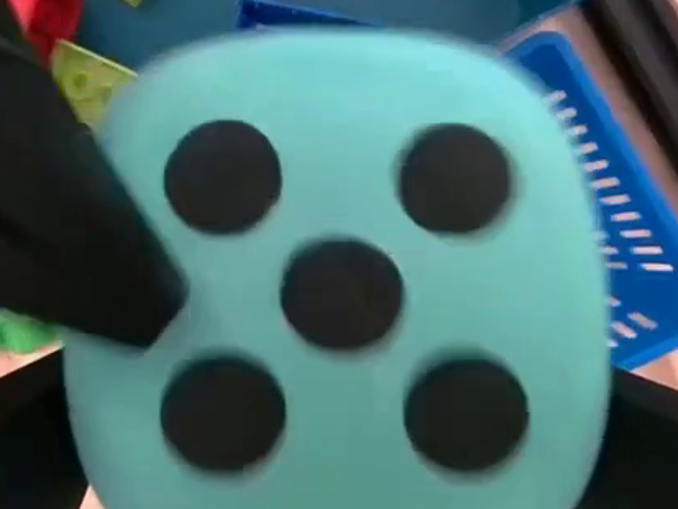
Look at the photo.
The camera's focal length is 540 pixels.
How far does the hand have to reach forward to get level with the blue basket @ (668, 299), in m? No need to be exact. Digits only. 0.07
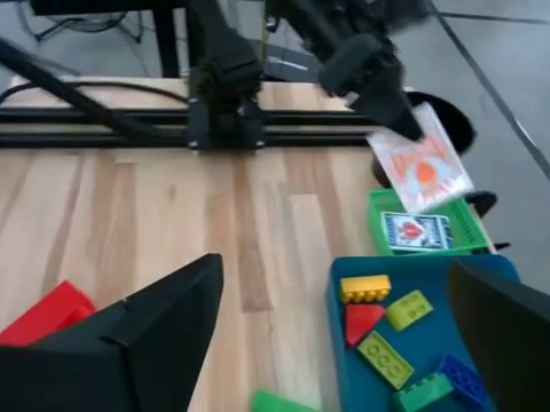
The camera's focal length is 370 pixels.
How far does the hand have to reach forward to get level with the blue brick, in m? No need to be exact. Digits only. 0.23
